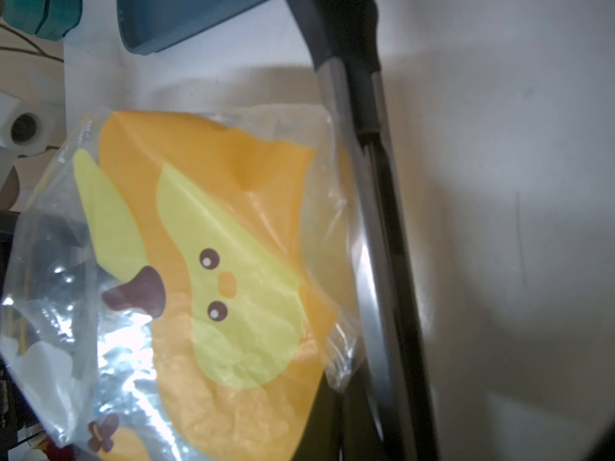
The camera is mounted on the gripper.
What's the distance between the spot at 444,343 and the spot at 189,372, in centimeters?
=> 9.8 cm
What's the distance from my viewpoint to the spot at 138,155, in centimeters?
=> 11.0 cm
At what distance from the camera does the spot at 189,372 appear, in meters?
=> 0.112 m
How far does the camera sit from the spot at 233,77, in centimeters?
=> 12.7 cm
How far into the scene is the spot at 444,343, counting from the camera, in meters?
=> 0.072 m
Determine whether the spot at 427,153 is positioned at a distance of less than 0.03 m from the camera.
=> no
